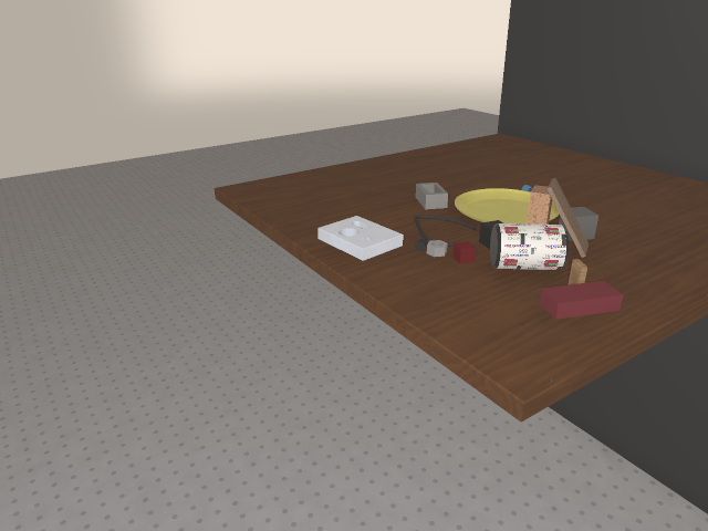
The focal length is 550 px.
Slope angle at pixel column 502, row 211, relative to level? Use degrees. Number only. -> 0
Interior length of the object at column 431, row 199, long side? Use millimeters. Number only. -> 61
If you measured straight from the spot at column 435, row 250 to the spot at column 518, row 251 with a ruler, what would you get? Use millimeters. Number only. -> 145
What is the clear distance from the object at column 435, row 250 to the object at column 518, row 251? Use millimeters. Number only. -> 74
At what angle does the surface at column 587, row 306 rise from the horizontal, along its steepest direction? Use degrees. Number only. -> 90
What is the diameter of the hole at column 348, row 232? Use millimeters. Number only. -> 37
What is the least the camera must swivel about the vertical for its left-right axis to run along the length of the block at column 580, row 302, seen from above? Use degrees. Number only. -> 13
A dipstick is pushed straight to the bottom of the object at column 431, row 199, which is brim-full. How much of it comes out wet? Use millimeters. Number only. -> 23
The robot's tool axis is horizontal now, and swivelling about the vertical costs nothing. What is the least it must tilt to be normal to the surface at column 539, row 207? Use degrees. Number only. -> 0
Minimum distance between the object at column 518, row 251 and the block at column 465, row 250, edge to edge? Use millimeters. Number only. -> 27
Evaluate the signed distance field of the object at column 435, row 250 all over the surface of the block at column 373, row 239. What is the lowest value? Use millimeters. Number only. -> 49
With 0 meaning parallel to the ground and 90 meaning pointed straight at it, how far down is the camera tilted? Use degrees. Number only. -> 26
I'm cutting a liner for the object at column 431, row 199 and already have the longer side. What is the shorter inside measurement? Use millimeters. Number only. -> 31
